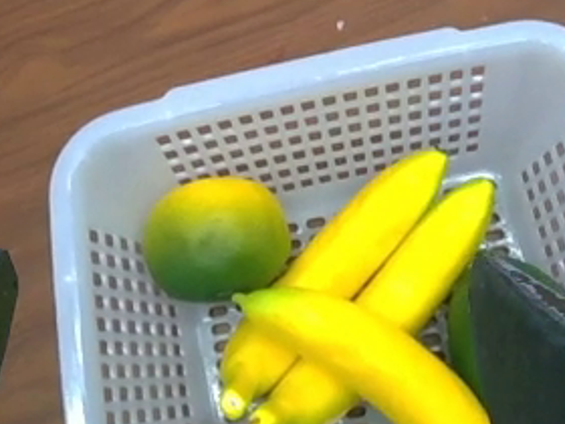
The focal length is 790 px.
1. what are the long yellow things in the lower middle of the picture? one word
Bananas
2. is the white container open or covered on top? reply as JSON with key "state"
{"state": "open"}
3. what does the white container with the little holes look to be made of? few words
white plastic
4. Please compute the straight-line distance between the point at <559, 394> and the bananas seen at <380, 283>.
roughly 29.1 centimeters
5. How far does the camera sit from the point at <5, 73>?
roughly 50.3 centimeters
